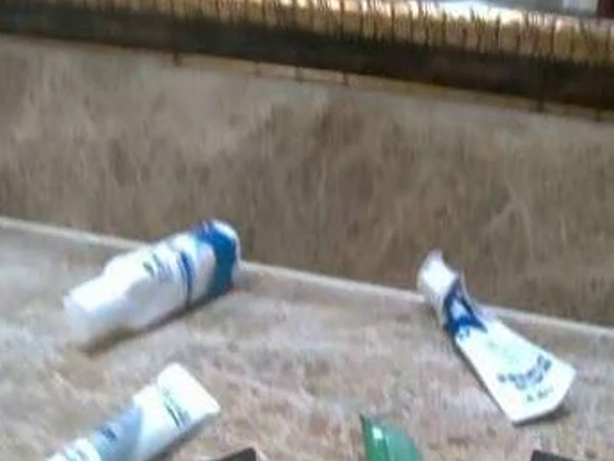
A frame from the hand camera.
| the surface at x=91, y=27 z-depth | 52.2 cm. |
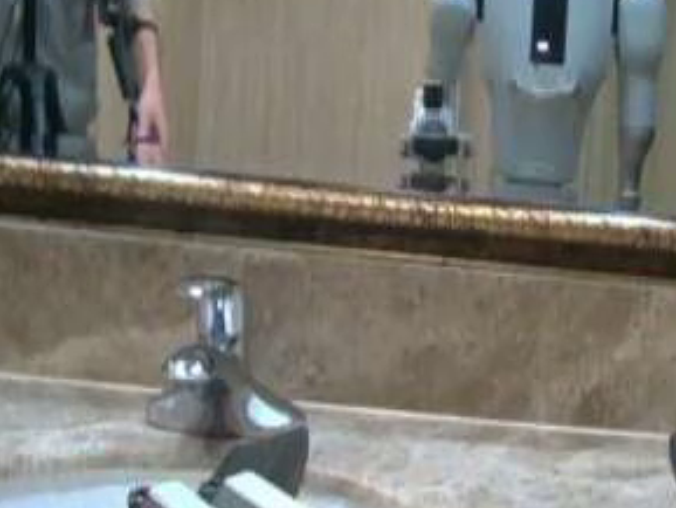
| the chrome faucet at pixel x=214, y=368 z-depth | 74.2 cm. |
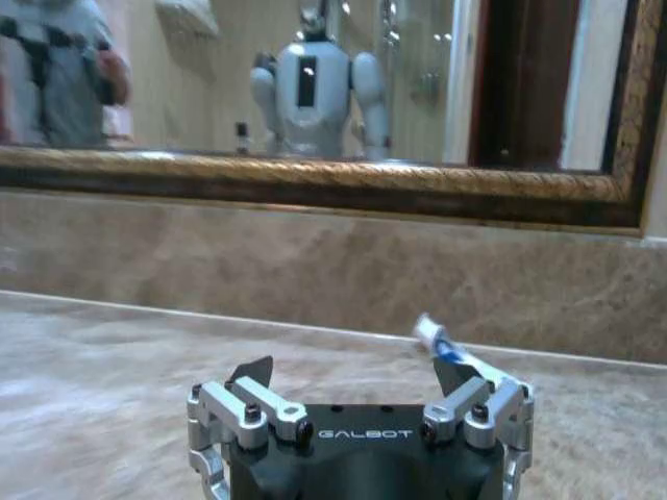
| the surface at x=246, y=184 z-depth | 46.6 cm. |
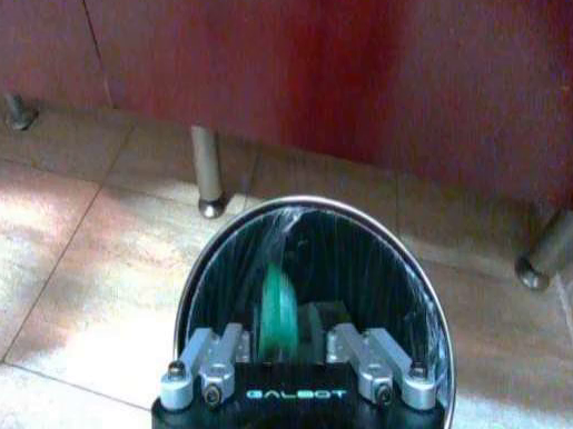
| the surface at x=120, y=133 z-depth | 83.6 cm. |
